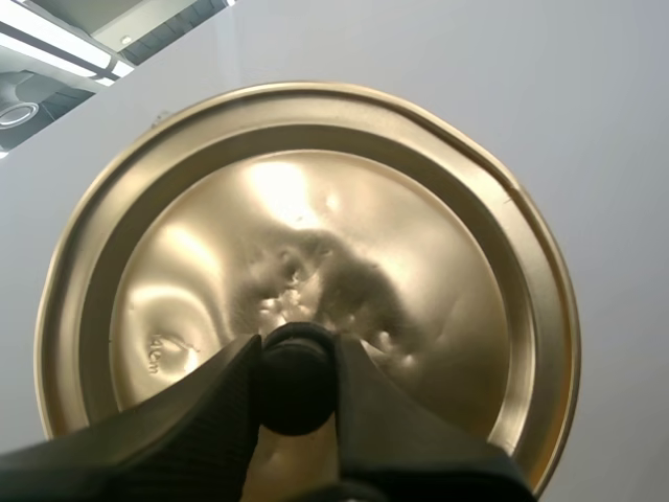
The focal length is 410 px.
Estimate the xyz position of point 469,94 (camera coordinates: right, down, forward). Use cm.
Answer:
(10.2, -12.4, 32.3)

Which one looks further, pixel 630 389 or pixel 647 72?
pixel 630 389

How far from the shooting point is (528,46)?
32.3 centimetres

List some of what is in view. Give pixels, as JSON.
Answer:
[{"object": "lid", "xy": [314, 210]}]

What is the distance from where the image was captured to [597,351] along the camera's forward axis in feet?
1.217

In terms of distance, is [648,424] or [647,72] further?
[648,424]

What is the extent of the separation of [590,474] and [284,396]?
409mm

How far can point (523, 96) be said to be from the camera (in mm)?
322

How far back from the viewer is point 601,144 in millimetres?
323

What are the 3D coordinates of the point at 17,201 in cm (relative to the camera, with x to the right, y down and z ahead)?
(-26.5, -4.0, 32.9)

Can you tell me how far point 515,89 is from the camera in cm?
32.2

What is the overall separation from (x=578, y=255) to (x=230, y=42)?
345 millimetres

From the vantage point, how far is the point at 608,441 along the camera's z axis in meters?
0.380

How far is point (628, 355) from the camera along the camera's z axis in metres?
0.374

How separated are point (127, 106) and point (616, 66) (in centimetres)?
39.7

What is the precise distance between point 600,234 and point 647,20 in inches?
6.75

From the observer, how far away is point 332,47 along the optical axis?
33.4cm
